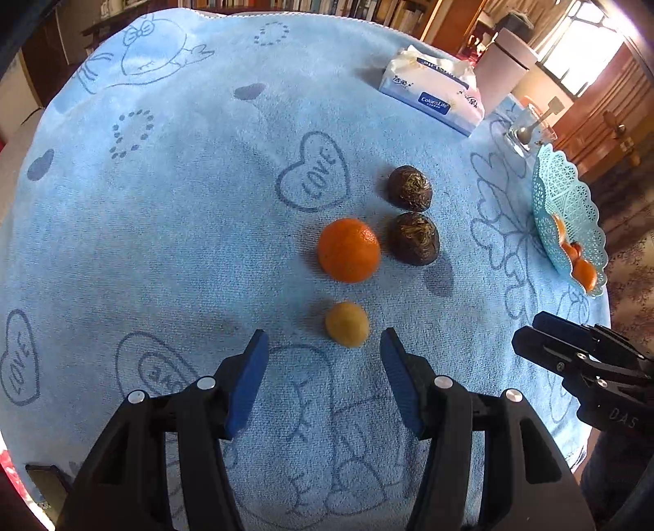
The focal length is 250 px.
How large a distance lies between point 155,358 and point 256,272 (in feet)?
0.295

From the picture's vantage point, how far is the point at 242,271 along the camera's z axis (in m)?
0.155

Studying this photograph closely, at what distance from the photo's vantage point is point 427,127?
23.2 cm

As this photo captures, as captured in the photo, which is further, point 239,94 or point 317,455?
point 239,94

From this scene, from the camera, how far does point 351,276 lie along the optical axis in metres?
0.147

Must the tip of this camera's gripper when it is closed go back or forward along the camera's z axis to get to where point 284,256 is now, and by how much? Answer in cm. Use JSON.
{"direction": "forward", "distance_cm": 3.1}

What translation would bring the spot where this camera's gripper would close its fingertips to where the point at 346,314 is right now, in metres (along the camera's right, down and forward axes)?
(0.013, -0.010, 0.010)

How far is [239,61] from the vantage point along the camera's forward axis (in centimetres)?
21.6

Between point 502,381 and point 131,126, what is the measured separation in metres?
0.418

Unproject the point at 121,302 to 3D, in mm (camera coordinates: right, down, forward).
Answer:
(-139, 22, 129)

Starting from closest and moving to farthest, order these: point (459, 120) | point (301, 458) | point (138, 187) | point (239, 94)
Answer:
1. point (301, 458)
2. point (138, 187)
3. point (239, 94)
4. point (459, 120)

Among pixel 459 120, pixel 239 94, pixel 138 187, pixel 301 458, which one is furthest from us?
pixel 459 120

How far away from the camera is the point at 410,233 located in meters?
0.164

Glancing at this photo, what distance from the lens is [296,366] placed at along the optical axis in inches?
5.64

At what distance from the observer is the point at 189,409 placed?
0.201ft

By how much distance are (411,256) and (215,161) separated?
0.164 metres

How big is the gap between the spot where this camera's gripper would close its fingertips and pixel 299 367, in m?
0.031

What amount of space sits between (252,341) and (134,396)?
60mm

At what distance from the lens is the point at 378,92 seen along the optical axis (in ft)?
0.774

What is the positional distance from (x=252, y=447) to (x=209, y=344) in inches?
2.76

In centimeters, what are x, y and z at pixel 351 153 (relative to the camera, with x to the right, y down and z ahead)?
(2.3, -9.9, 19.9)

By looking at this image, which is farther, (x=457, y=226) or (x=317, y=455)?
(x=457, y=226)

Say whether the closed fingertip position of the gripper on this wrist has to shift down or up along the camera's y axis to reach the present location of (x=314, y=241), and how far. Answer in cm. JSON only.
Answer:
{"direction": "up", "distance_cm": 5.4}

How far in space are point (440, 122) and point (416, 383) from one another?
0.291 metres

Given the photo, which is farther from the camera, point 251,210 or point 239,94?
point 239,94

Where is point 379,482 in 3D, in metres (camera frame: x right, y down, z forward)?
(0.038, 0.147, 0.125)

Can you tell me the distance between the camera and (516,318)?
18.8 centimetres
